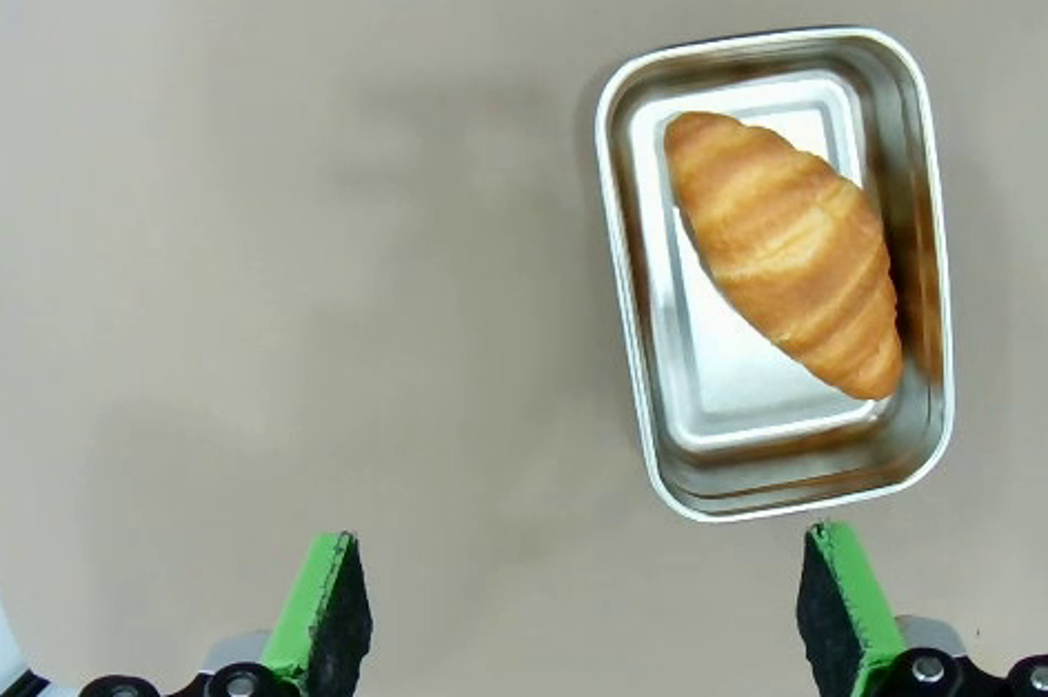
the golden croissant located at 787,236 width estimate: 2.6 in
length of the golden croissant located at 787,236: 4.9 in
